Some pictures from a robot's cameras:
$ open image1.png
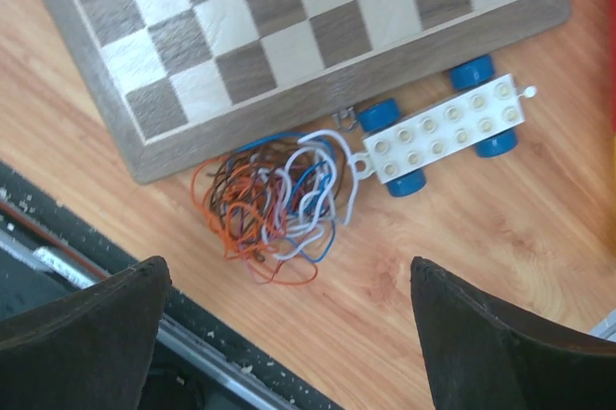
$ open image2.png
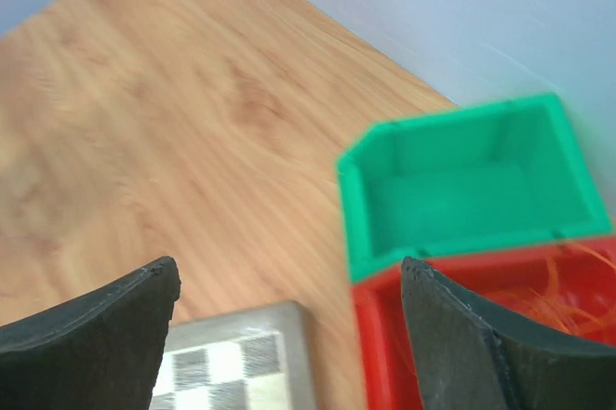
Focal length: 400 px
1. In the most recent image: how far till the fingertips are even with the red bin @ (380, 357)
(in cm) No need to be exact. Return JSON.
{"result_cm": 3}
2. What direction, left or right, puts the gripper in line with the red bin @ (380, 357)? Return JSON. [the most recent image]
{"result": "right"}
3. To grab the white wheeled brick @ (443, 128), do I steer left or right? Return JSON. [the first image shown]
{"result": "right"}
